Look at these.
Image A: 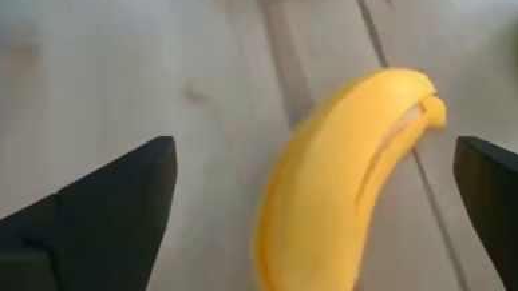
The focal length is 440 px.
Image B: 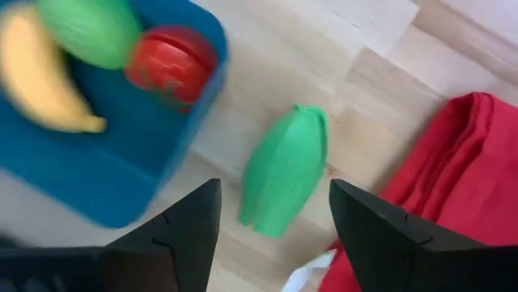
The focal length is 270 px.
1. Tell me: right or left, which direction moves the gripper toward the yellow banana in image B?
left
